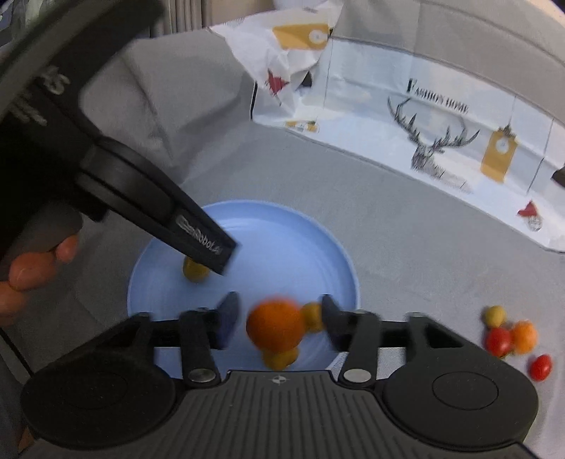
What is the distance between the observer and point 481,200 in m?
0.344

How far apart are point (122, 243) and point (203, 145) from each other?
0.554 ft

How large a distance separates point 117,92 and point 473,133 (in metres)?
0.558

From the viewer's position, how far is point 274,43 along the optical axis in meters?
0.381

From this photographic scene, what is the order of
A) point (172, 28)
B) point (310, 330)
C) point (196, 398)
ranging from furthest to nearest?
point (172, 28) > point (310, 330) > point (196, 398)

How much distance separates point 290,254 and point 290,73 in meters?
0.370

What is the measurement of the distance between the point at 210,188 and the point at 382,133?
0.331 meters

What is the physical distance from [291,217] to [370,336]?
7.68 inches

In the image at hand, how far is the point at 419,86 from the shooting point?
37.9cm

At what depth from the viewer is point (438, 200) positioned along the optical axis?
13.23 inches

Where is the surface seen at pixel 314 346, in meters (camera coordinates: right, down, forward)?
(0.026, 0.083, 0.188)

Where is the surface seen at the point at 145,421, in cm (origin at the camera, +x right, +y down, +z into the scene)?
(-2.7, 3.7, 3.8)

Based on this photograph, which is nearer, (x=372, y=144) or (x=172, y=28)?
(x=372, y=144)

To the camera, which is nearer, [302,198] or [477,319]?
[477,319]

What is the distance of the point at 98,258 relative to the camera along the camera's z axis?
0.231m

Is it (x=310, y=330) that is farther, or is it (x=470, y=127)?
(x=470, y=127)

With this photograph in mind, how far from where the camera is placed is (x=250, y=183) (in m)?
0.335

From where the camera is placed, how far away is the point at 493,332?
192 mm

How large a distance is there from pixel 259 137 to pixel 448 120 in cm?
35.2

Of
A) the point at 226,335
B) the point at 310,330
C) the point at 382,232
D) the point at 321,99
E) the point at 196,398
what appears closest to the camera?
the point at 196,398

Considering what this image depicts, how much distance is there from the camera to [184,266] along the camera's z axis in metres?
0.216

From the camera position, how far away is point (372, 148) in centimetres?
41.5

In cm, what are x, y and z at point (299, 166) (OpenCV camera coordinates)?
(2.7, -10.0, 36.4)
